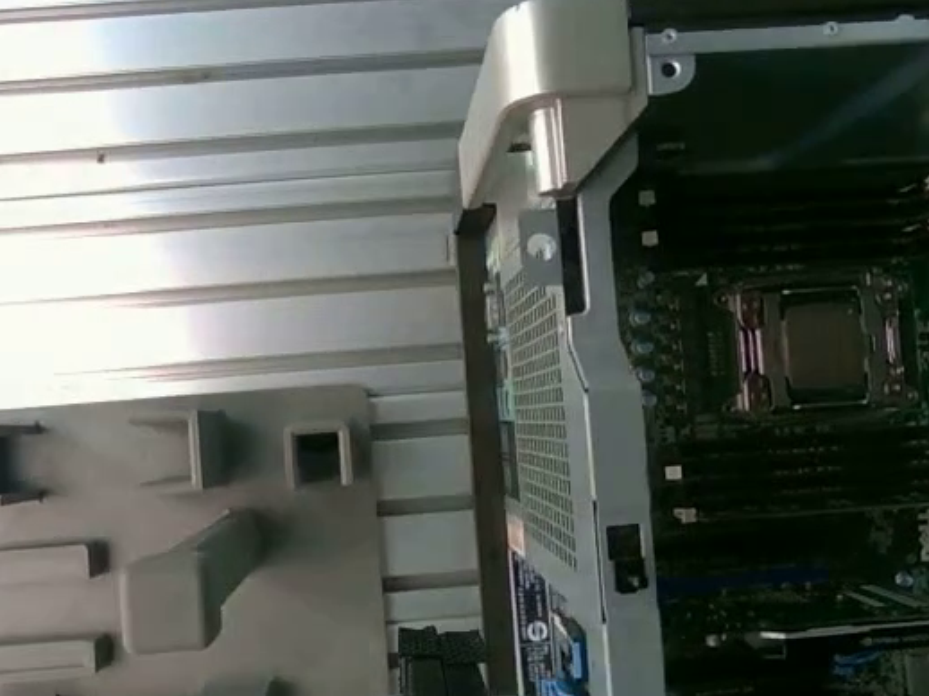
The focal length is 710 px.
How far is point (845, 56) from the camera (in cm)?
22.6
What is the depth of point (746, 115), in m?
0.286
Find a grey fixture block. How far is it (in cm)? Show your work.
Position in the image: (173, 591)
Edge pixels: (172, 548), (218, 633)
Size in the image = sqrt((218 - 172)^2 + (633 - 548)^2) = 97 px
True size ≈ 3.2 cm
Depth = focal length * true size / size in the image = 710 * 3.2 / 97 = 23.4 cm
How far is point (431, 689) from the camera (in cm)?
12.8
